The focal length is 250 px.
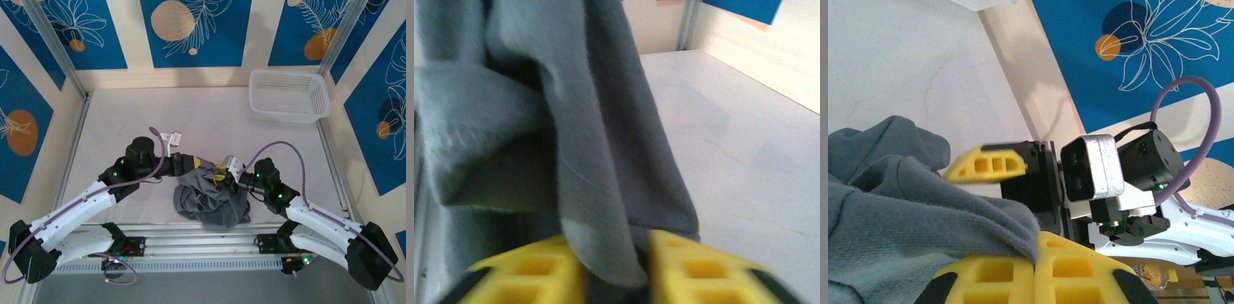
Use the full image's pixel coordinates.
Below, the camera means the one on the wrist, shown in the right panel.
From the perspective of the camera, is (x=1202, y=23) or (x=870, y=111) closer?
(x=870, y=111)

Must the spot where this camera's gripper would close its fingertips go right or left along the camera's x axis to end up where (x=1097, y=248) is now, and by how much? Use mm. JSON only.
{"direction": "right", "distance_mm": 107}

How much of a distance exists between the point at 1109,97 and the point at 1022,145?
20.20 inches

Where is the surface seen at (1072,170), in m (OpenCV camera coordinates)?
(0.029, 0.013, 0.179)

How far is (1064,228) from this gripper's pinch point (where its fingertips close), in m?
0.12

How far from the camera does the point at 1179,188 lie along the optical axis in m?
0.24

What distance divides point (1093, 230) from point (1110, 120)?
0.34 metres

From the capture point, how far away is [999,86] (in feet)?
2.06

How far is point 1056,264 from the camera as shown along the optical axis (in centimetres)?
7.1

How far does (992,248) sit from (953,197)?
0.02m

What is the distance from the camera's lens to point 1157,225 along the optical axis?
0.962 feet

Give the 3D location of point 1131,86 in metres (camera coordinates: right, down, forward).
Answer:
(0.252, -0.162, 0.621)

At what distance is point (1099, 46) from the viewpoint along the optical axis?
622 mm

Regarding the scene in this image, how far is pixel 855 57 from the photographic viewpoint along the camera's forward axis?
0.33 m

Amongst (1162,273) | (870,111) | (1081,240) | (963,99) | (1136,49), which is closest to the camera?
(870,111)

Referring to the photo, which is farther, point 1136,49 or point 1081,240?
point 1136,49

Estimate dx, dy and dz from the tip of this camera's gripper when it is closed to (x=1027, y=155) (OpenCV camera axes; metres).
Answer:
(-0.005, -0.032, 0.108)

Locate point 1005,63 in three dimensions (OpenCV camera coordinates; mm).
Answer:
(-74, -255, 721)

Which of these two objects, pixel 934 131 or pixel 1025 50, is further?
pixel 1025 50

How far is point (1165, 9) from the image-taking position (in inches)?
21.53

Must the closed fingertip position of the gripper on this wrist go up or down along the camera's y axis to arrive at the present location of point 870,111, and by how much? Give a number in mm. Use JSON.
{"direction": "up", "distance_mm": 88}

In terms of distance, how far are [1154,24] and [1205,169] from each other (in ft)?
1.22

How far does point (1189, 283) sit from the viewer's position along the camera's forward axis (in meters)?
0.71

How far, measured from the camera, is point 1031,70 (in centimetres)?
71.0

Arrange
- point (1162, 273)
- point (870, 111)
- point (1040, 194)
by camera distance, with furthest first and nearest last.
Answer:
1. point (1162, 273)
2. point (870, 111)
3. point (1040, 194)

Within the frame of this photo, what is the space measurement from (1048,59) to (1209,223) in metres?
0.53

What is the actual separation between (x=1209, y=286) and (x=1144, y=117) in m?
0.50
